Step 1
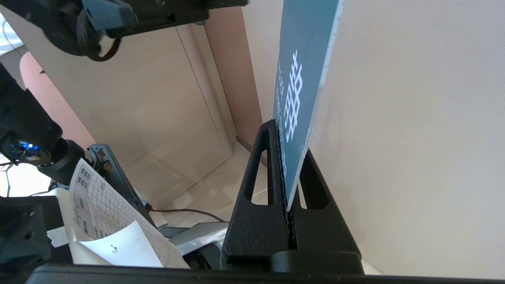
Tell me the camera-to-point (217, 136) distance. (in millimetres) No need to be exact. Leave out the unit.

1069

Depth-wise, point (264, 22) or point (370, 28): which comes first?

point (370, 28)

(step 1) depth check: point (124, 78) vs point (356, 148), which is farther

point (124, 78)

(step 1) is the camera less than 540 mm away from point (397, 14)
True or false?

True

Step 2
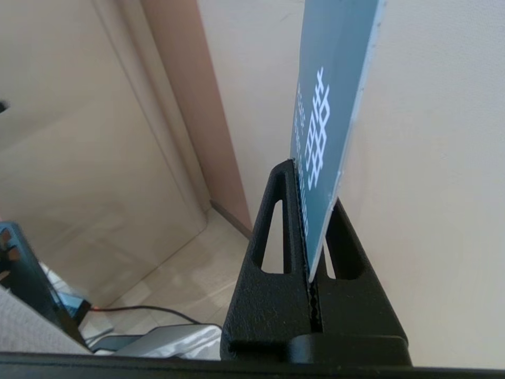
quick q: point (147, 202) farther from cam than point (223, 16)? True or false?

True

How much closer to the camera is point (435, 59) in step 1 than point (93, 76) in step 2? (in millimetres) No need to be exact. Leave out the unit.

419

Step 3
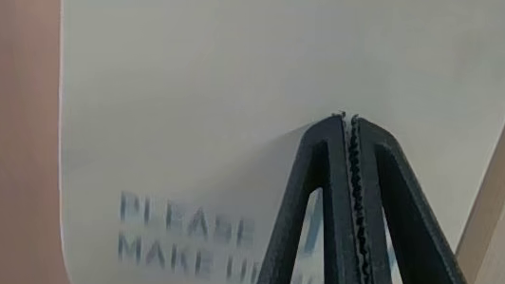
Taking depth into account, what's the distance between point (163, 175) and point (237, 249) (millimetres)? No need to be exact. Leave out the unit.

24

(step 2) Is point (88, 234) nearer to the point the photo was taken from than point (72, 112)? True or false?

False

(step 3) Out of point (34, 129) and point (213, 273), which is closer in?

point (213, 273)

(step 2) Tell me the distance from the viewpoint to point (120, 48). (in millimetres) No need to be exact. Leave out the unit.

717

